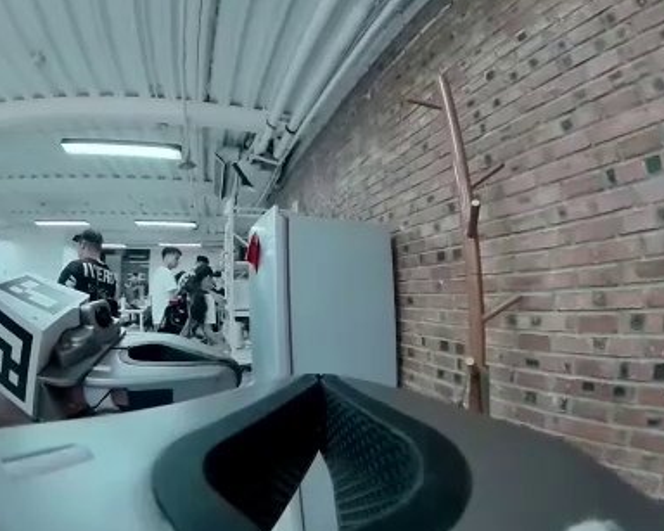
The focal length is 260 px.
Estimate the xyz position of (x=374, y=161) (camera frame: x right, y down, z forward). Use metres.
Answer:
(0.235, -0.573, 1.369)

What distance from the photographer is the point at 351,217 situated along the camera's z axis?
5.268ft

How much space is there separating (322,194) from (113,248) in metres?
3.931

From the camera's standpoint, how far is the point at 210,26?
4.152 ft

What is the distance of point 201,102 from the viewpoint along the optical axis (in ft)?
6.583

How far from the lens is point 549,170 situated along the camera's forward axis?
0.582 m

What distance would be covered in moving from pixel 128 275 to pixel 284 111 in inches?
150.87

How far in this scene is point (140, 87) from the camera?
5.481ft

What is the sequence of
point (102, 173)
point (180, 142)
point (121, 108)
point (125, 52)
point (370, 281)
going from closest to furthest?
point (370, 281) → point (125, 52) → point (121, 108) → point (180, 142) → point (102, 173)

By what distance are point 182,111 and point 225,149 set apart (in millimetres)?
844

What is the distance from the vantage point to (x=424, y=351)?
1.055 metres

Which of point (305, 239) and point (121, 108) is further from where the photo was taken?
point (121, 108)

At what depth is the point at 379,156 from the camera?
1.325m

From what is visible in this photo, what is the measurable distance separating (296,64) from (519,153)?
1.305 m

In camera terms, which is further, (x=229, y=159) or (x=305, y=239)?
(x=229, y=159)

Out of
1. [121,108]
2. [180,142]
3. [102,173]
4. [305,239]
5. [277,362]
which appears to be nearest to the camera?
[277,362]

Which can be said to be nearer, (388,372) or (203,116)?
(388,372)

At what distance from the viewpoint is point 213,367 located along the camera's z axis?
165mm

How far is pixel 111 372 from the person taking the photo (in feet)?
0.438

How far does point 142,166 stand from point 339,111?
3060 mm

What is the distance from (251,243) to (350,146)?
0.975 meters

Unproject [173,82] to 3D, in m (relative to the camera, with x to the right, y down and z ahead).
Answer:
(-1.350, -1.558, 1.730)

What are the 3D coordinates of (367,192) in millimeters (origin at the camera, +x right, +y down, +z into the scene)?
(202, -412, 1438)
